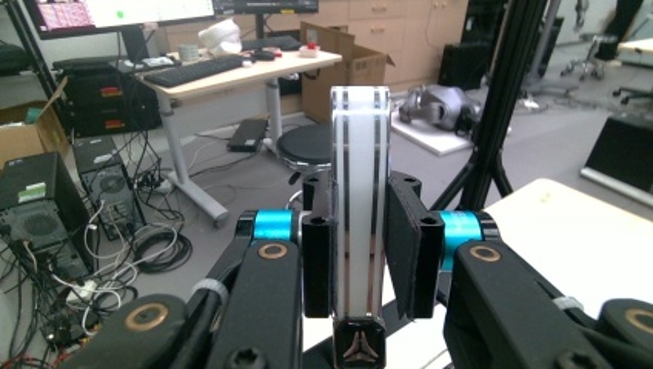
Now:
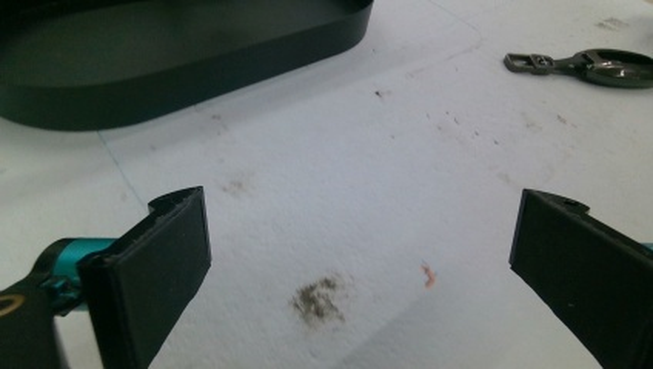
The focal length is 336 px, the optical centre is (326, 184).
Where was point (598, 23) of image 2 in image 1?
out of view
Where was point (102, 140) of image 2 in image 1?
out of view
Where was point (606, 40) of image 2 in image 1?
out of view
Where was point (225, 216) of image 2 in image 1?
out of view
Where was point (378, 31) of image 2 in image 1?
out of view
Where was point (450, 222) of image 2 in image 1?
out of view
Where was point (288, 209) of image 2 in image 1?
out of view
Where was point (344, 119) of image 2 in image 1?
out of view
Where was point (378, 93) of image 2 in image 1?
out of view
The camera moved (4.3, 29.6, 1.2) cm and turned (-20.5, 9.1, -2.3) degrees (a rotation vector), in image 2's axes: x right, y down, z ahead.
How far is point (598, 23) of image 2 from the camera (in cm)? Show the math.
Match in image 1: out of view, so can't triangulate
Depth ≈ 38.4 cm
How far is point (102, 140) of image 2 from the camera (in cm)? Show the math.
Match in image 1: out of view, so can't triangulate
Depth ≈ 18.6 cm
